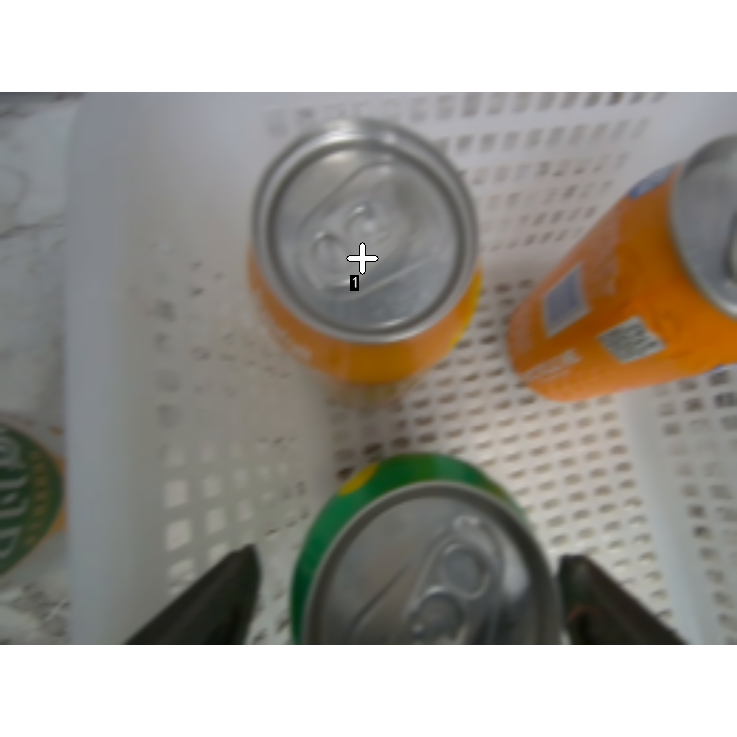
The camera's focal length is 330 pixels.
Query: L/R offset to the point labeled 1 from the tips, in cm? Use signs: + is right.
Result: -1.0
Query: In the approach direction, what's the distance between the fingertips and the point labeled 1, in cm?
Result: 1.9
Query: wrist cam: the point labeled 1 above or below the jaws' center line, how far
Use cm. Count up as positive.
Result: 7.7
